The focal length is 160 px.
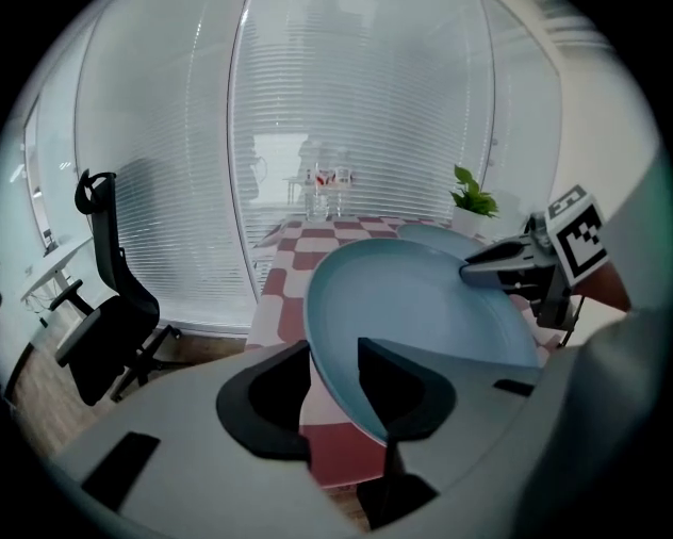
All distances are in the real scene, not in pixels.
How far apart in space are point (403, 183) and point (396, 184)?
0.094ft

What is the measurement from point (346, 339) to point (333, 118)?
608 millimetres

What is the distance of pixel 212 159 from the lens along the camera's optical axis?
386mm

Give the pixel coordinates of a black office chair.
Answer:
(109, 307)

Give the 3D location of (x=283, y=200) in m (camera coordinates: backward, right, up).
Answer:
(-0.523, -0.186, 0.242)

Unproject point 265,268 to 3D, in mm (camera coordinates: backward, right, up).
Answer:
(-648, -301, 2)

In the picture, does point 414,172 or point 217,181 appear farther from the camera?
point 414,172

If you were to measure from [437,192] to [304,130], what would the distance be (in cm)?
57.6

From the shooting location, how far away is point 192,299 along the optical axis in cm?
70.5

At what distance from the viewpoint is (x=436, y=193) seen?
1.920 feet

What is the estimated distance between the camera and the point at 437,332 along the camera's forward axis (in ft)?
0.49

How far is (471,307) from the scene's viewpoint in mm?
159

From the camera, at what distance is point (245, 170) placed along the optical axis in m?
0.45

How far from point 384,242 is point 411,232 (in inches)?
8.48

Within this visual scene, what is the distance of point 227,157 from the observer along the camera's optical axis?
1.280ft

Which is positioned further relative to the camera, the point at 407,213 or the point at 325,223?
the point at 407,213

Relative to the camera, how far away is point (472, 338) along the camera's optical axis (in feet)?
0.46

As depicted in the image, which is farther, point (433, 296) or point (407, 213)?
point (407, 213)
